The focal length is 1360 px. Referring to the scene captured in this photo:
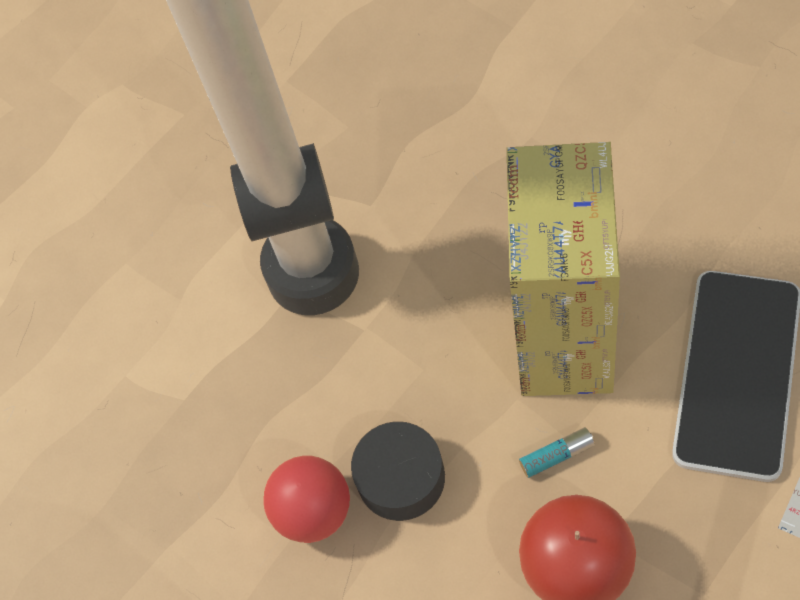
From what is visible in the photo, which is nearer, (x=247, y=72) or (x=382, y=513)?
(x=247, y=72)

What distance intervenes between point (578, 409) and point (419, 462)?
0.389 feet

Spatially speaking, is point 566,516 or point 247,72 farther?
point 566,516

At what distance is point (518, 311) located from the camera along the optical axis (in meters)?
0.82

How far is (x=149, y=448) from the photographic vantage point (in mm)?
952

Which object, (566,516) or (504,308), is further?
(504,308)

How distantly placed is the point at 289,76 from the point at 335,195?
0.394ft

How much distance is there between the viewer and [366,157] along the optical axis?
1.04m

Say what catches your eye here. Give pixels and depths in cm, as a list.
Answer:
- battery (556,452): 90.0 cm
- cap (398,470): 89.3 cm

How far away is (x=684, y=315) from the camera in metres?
0.95

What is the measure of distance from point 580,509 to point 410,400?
0.16m

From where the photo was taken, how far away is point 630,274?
3.176ft

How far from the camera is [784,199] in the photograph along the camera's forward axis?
3.217 ft

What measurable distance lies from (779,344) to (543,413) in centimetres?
16.7

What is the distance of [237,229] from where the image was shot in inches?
40.31

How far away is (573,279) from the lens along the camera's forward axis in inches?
30.68

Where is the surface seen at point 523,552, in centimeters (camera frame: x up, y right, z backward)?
(-15.6, 7.6, -83.9)

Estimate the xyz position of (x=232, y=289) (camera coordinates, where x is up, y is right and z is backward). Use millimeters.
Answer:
(8, -124, -1001)
